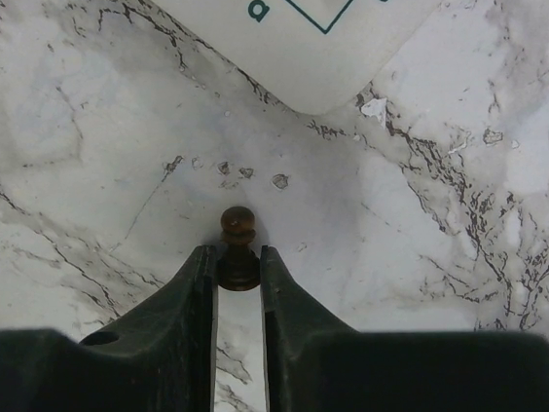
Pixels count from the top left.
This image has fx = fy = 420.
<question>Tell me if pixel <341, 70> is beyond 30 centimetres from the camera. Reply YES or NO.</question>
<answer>NO</answer>
